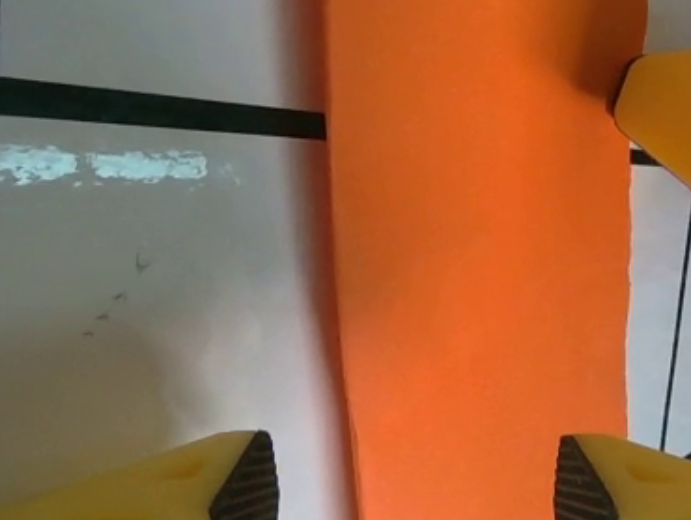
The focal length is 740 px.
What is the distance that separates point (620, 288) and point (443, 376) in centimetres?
6.8

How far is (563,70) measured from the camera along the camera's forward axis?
144 millimetres

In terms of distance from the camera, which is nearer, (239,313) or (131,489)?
(131,489)

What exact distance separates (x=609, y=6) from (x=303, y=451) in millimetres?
110

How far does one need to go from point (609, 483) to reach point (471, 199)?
0.067m

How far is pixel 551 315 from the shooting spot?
160mm

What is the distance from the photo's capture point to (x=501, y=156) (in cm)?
13.6

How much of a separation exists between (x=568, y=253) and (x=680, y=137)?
0.039 m

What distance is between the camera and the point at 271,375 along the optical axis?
0.112 metres

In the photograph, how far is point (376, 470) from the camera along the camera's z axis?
13.0 centimetres

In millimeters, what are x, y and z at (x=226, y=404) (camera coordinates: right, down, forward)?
(-16, 20, 107)

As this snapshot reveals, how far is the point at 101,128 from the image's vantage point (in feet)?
0.285

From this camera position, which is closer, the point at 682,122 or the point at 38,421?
the point at 38,421

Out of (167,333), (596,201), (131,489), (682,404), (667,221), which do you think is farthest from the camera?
(682,404)

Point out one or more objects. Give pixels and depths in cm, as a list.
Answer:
- paper [409,464]: 13.6 cm

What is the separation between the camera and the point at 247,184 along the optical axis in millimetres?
103

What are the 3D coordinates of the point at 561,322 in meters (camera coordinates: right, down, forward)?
(0.048, 0.014, 0.163)

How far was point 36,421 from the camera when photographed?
8.9 cm
